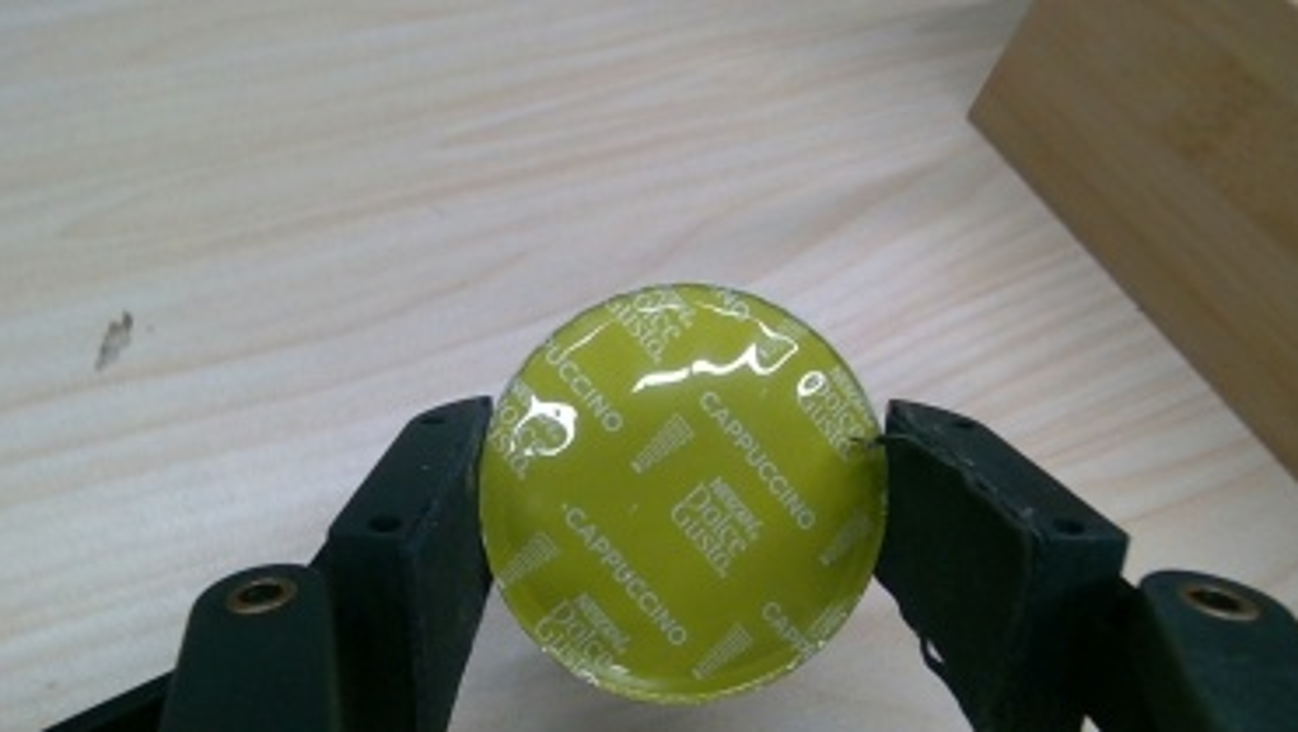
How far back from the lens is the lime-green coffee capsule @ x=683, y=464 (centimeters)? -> 8.4 cm
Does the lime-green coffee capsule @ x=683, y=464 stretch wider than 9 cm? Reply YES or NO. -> NO
